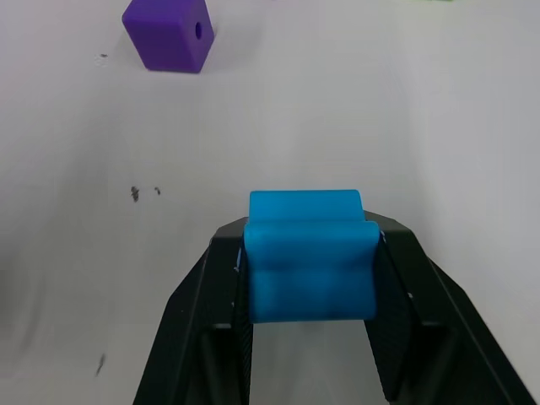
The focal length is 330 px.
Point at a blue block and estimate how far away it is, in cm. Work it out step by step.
Pixel: (309, 256)
Edge pixels: (311, 191), (313, 320)
Size in pixels = sqrt((313 - 311)^2 + (320 - 191)^2) = 129 px
True size: about 2.9 cm
Depth = focal length * true size / size in pixels = 330 * 2.9 / 129 = 7.4 cm
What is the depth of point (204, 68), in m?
0.170
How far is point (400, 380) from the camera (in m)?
0.062
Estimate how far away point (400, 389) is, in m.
0.063
